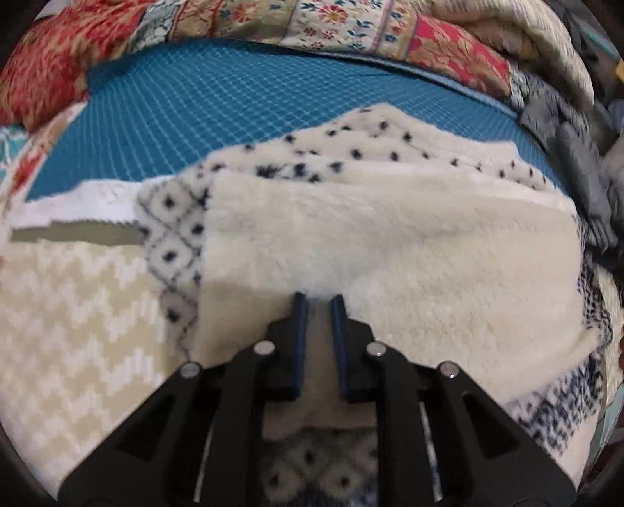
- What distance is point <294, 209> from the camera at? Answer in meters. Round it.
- 0.12m
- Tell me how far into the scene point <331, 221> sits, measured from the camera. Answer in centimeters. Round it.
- 12cm
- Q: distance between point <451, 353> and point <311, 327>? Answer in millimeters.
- 75mm
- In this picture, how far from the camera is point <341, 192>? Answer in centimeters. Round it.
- 12cm
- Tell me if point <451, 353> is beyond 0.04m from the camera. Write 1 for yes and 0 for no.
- 1
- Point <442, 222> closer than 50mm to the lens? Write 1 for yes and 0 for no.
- 0
